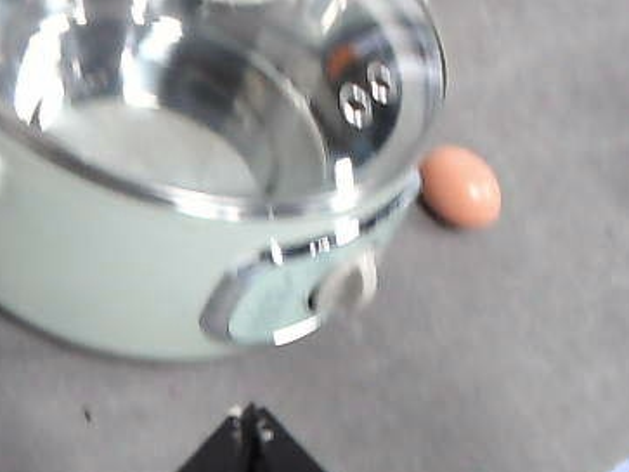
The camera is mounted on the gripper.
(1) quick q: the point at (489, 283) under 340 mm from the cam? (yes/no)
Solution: No.
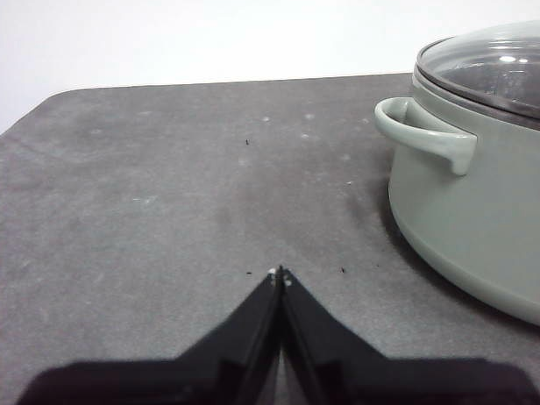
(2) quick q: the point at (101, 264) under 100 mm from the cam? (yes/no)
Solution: No.
